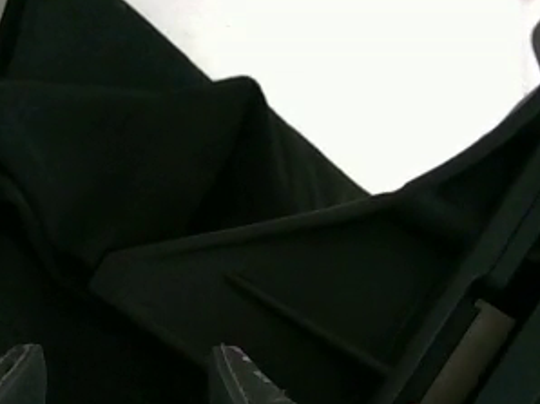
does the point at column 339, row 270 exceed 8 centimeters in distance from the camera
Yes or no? Yes
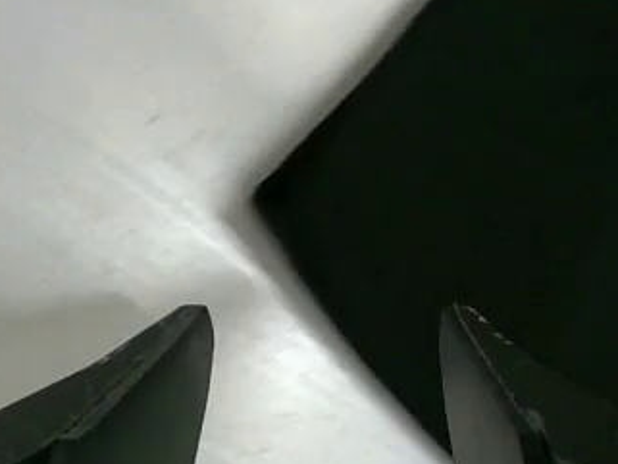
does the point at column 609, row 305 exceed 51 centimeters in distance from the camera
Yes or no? No
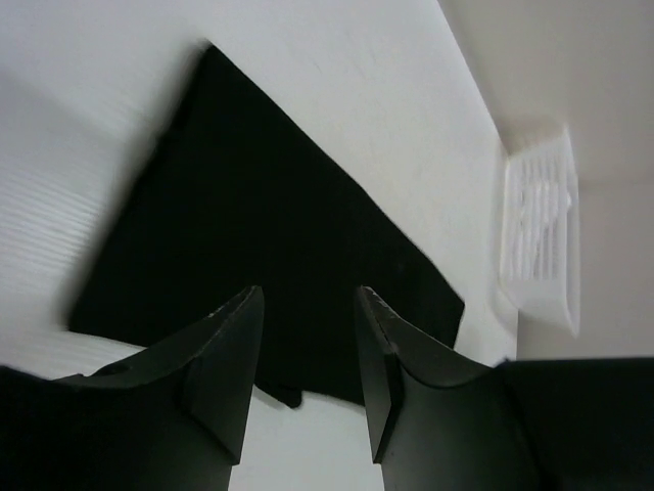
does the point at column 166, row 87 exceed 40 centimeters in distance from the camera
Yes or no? No
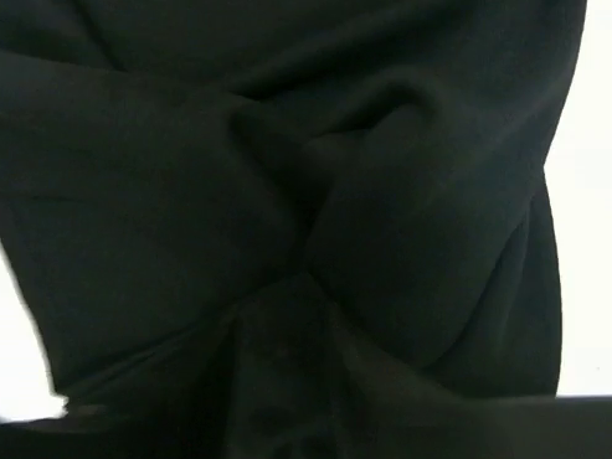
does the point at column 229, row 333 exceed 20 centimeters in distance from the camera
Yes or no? No
